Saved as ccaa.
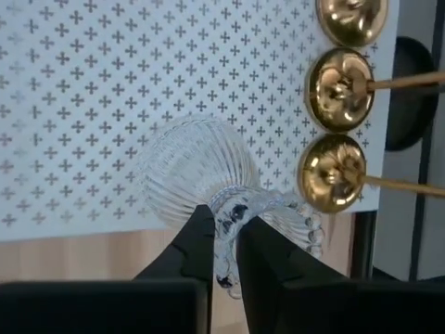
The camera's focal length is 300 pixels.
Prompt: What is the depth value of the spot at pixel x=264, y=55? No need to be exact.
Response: approx. 22 cm

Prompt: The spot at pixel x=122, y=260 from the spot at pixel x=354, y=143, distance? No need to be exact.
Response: approx. 26 cm

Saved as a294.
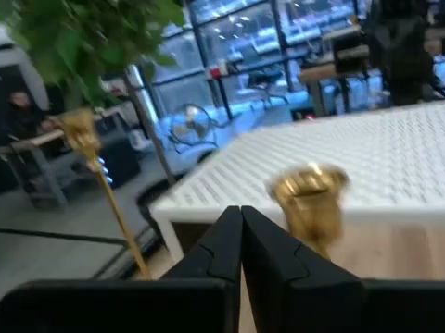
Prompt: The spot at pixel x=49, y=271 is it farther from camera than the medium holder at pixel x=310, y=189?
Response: yes

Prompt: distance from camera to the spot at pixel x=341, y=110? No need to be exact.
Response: approx. 252 cm

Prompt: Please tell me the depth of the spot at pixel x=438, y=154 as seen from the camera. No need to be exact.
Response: approx. 24 cm

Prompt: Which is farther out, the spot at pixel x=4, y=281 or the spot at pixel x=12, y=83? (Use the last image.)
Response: the spot at pixel x=12, y=83

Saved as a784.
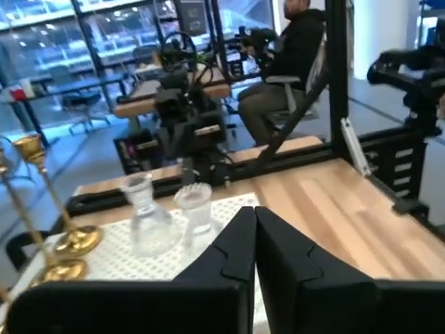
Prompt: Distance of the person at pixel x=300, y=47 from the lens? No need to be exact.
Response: approx. 233 cm

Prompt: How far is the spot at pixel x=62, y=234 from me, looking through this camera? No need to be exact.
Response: approx. 46 cm

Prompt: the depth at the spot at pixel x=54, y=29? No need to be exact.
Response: approx. 411 cm

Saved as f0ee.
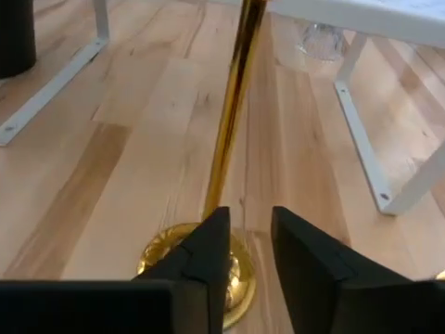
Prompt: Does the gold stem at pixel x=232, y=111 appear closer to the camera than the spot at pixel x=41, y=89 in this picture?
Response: yes

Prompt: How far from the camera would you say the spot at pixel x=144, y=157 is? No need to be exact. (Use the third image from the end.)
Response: approx. 443 cm

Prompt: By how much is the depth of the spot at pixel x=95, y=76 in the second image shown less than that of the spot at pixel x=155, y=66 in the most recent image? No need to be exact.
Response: 6 cm

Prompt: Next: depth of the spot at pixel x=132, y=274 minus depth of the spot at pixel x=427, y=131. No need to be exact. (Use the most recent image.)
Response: approx. -19 cm

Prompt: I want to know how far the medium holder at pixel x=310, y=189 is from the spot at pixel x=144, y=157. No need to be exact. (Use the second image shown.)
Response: approx. 446 cm

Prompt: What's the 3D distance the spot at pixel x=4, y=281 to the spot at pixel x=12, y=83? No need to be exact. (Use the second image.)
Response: approx. 224 cm

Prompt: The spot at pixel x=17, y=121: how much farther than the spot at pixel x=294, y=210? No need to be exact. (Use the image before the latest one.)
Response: approx. 372 cm

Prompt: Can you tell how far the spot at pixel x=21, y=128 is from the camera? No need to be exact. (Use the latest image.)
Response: approx. 25 cm

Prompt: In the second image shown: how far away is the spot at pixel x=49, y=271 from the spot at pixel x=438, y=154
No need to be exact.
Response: approx. 262 cm

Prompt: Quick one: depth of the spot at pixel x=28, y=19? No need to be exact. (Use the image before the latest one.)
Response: approx. 405 cm

